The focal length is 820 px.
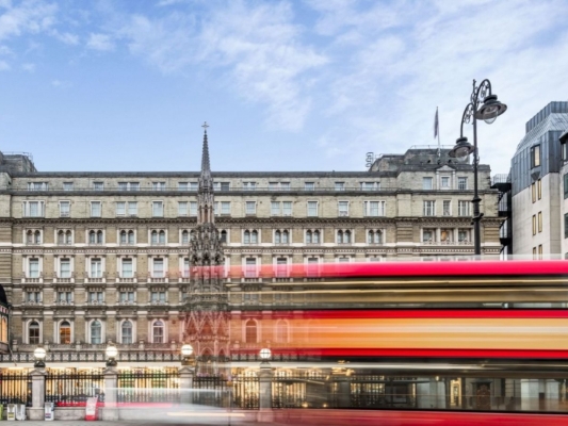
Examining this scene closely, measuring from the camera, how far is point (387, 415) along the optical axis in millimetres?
15567

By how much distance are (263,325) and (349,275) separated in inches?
80.8

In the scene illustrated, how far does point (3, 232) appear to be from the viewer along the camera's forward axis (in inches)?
3128

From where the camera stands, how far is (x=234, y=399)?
1985 centimetres

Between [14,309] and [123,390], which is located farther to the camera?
[14,309]

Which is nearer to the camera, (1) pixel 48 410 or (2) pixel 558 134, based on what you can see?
(1) pixel 48 410

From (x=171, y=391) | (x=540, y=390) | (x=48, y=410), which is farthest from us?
(x=48, y=410)

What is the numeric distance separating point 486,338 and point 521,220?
221 ft

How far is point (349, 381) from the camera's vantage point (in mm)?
15800

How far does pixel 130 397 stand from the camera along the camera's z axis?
40.2 meters

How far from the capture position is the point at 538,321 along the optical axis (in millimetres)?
15457

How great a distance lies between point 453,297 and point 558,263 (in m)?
2.18

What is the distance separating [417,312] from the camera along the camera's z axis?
15825 mm

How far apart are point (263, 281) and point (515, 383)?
17.7 feet

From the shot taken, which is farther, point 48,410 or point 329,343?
point 48,410

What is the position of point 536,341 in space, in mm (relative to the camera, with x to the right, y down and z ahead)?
(4688, 2384, 15331)

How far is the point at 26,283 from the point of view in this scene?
79.0m

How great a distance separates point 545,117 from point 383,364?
67.5m

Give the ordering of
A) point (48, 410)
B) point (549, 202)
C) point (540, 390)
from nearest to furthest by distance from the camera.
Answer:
point (540, 390) → point (48, 410) → point (549, 202)

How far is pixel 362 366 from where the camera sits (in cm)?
1573

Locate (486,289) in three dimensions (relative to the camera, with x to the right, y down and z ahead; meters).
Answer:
(3.91, 1.47, 15.93)

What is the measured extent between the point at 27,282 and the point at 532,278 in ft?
230

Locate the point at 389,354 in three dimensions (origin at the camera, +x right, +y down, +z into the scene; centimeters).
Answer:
(200, 268, 1562)
